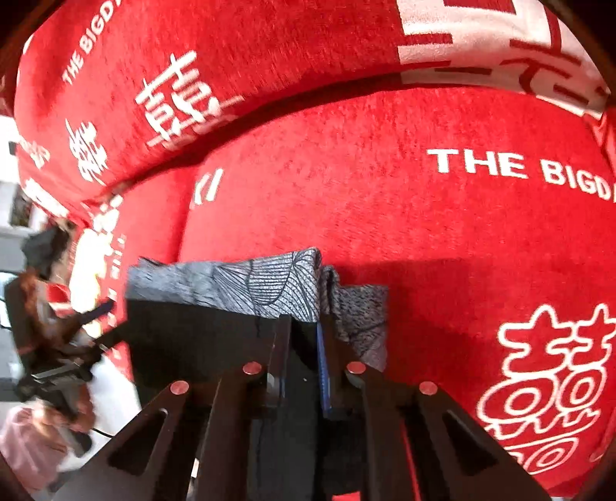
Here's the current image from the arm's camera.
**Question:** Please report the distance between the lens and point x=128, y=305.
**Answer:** 20.6 cm.

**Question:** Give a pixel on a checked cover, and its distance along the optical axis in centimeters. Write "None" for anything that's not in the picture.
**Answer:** None

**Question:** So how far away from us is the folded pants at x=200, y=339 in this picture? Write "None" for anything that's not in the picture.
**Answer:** 15.2 cm.

